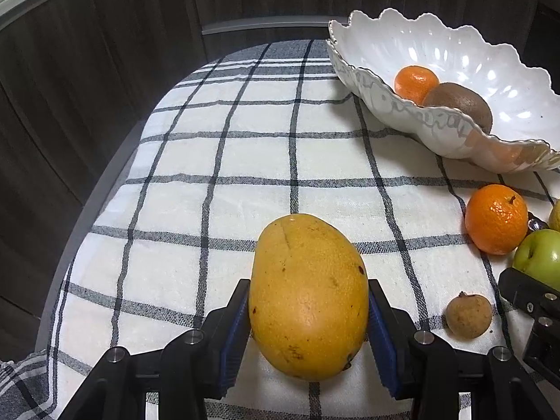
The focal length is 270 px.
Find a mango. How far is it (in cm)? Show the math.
Location: (309, 280)
Opposite edges: (249, 290), (368, 305)
Size in the image = sqrt((368 - 249)^2 + (305 - 290)^2) = 120 px
Physical size ≈ 4.6 cm
Distance from the camera = focal length * physical size / size in the image = 270 * 4.6 / 120 = 10.3 cm
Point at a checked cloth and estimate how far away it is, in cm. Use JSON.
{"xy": [260, 137], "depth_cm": 22.3}
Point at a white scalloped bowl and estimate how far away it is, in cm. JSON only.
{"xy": [534, 131], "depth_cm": 21.7}
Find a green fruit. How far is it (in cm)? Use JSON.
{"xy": [532, 260], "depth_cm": 12.0}
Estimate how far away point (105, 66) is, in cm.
65.5
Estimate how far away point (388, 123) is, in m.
0.195
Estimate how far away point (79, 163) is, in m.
0.644
